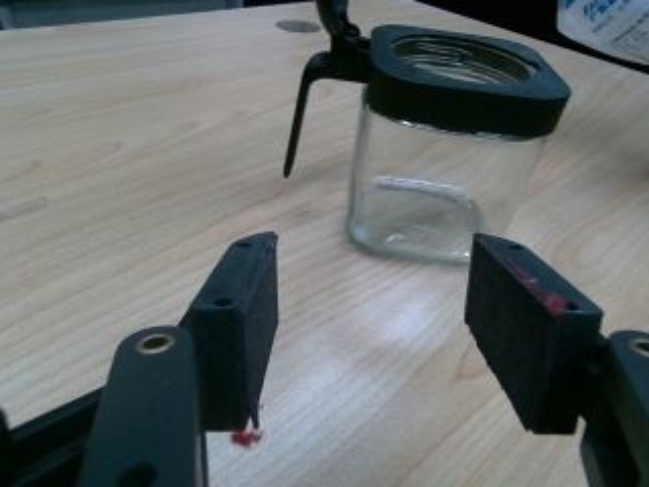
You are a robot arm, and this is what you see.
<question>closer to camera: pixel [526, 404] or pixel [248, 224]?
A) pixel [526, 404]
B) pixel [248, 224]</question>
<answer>A)</answer>
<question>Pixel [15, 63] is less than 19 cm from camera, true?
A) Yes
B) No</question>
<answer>B)</answer>
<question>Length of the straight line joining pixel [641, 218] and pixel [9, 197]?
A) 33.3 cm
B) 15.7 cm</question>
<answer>A)</answer>
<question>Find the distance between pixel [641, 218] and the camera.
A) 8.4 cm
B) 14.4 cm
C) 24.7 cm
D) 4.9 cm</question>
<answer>C)</answer>
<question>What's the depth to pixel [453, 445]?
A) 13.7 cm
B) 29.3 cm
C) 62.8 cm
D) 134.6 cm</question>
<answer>A)</answer>
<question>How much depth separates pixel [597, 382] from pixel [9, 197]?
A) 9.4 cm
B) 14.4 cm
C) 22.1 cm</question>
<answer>B)</answer>
